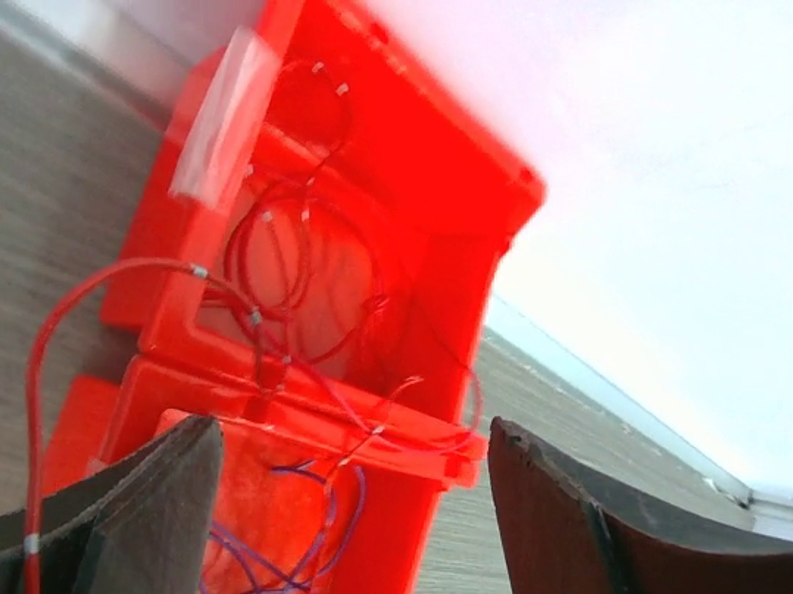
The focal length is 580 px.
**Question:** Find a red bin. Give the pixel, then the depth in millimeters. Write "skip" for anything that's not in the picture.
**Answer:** column 483, row 191, 246 millimeters

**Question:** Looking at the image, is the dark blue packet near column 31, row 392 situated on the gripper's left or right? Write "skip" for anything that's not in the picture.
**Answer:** skip

